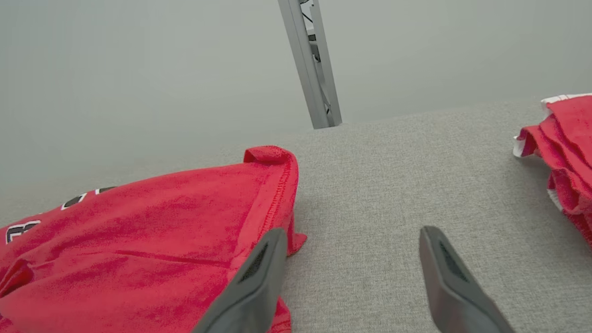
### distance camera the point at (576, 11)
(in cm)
54 cm.

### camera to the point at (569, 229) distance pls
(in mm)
181 mm.

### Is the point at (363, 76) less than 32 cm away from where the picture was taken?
No.

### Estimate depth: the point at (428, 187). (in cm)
25 cm.

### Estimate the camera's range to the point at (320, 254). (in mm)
220 mm.

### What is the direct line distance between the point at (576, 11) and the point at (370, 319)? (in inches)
27 in.

